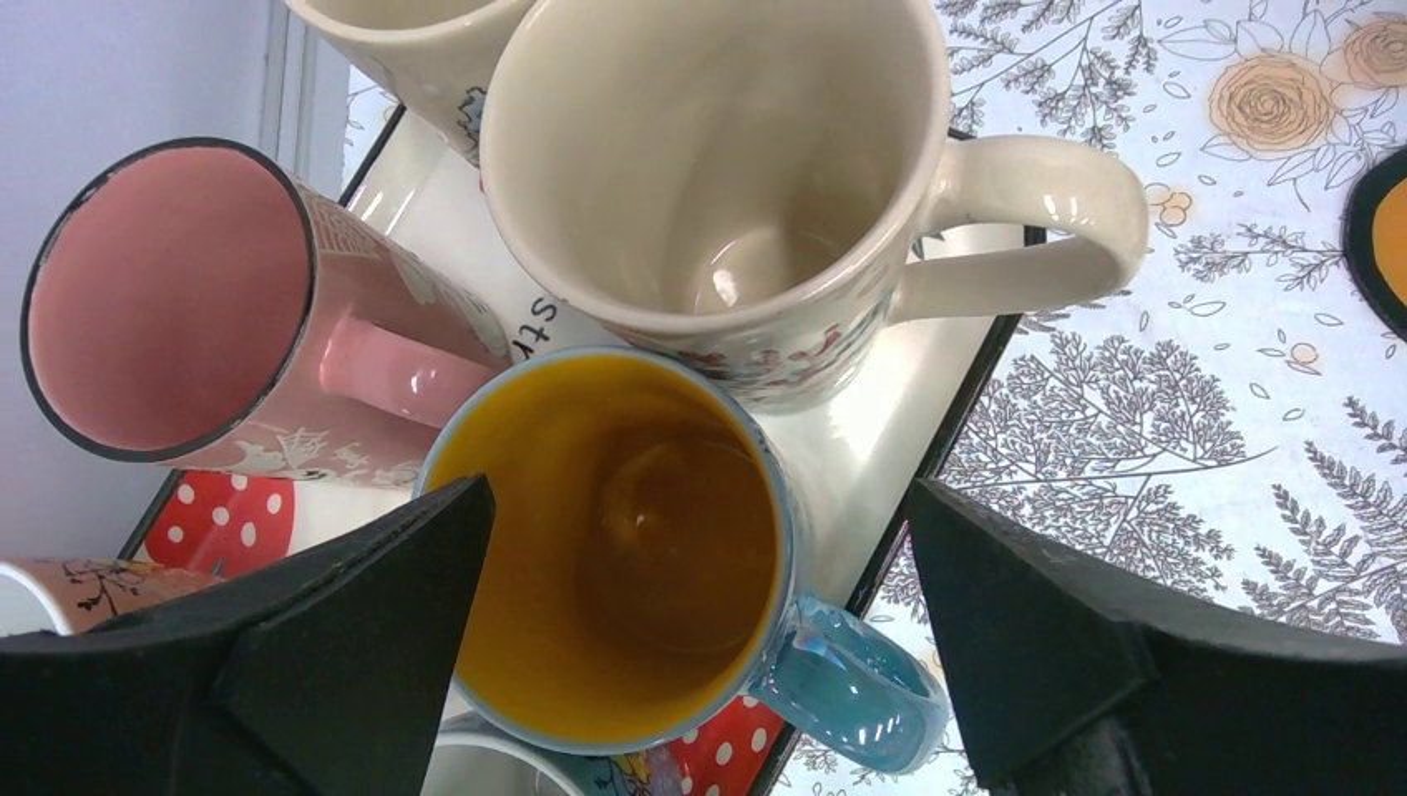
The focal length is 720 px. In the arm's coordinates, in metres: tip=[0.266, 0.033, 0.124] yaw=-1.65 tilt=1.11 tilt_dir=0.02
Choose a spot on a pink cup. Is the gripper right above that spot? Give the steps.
Pink cup: pixel (251, 344)
Going straight down, the gripper lands at: (757, 526)
Offset right in the image ≈ -0.153 m
Offset up in the image ≈ 0.054 m
Image right, in the arm's axes = (cos(yaw), sin(yaw)) = (cos(-1.65), sin(-1.65)) = (-0.079, -0.997)
Image up, in the arm's axes = (-sin(yaw), cos(yaw)) = (0.997, -0.079)
Move = offset right × image right + offset up × image up = -0.153 × (-0.079, -0.997) + 0.054 × (0.997, -0.079) = (0.066, 0.148) m
New position = tip + move = (0.266, 0.033) + (0.066, 0.148) = (0.332, 0.181) m
Length of the move = √(0.066² + 0.148²) = 0.162 m
Lined up (within 0.02 m)? 0.162 ≥ 0.02, so no
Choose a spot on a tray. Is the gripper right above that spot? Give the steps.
Tray: pixel (226, 523)
Going straight down, the gripper lands at: (757, 526)
Offset right in the image ≈ -0.222 m
Offset up in the image ≈ 0.003 m
Image right, in the arm's axes = (cos(yaw), sin(yaw)) = (cos(-1.65), sin(-1.65)) = (-0.079, -0.997)
Image up, in the arm's axes = (-sin(yaw), cos(yaw)) = (0.997, -0.079)
Move = offset right × image right + offset up × image up = -0.222 × (-0.079, -0.997) + 0.003 × (0.997, -0.079) = (0.021, 0.221) m
New position = tip + move = (0.266, 0.033) + (0.021, 0.221) = (0.287, 0.254) m
Length of the move = √(0.021² + 0.221²) = 0.222 m
Lined up (within 0.02 m)? 0.222 ≥ 0.02, so no
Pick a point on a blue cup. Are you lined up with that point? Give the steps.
Blue cup: pixel (608, 655)
Going straight down, the gripper lands at: (757, 526)
Offset right in the image ≈ -0.040 m
Offset up in the image ≈ -0.039 m
Image right, in the arm's axes = (cos(yaw), sin(yaw)) = (cos(-1.65), sin(-1.65)) = (-0.079, -0.997)
Image up, in the arm's axes = (-sin(yaw), cos(yaw)) = (0.997, -0.079)
Move = offset right × image right + offset up × image up = -0.040 × (-0.079, -0.997) + (-0.039) × (0.997, -0.079) = (-0.036, 0.043) m
New position = tip + move = (0.266, 0.033) + (-0.036, 0.043) = (0.230, 0.076) m
Length of the move = √((-0.036)² + 0.043²) = 0.056 m
Lined up (within 0.02 m)? 0.056 ≥ 0.02, so no
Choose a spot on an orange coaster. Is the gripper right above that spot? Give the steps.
Orange coaster: pixel (1374, 223)
Going straight down, the gripper lands at: (757, 526)
Offset right in the image ≈ 0.210 m
Offset up in the image ≈ 0.100 m
Image right, in the arm's axes = (cos(yaw), sin(yaw)) = (cos(-1.65), sin(-1.65)) = (-0.079, -0.997)
Image up, in the arm's axes = (-sin(yaw), cos(yaw)) = (0.997, -0.079)
Move = offset right × image right + offset up × image up = 0.210 × (-0.079, -0.997) + 0.100 × (0.997, -0.079) = (0.083, -0.217) m
New position = tip + move = (0.266, 0.033) + (0.083, -0.217) = (0.349, -0.184) m
Length of the move = √(0.083² + (-0.217)²) = 0.232 m
Lined up (within 0.02 m)? 0.232 ≥ 0.02, so no
